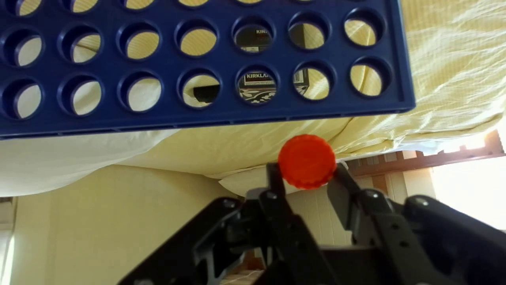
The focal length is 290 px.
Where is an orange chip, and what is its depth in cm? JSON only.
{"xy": [306, 157], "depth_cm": 15.5}
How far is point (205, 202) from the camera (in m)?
1.86
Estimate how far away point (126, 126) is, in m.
0.17
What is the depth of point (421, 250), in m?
0.09
